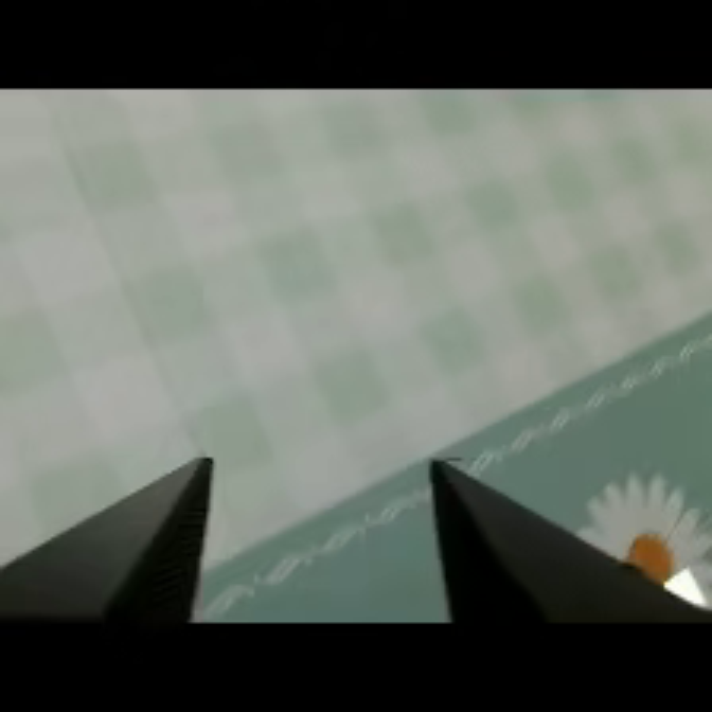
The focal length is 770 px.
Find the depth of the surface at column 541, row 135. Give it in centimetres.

53.3

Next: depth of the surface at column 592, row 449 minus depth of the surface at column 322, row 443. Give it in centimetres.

7.9

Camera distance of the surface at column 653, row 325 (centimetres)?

53.2

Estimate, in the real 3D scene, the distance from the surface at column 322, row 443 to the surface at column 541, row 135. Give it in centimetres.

28.4

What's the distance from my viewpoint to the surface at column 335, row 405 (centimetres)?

41.1

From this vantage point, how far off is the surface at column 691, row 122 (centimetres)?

61.3

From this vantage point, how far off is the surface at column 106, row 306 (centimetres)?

36.9

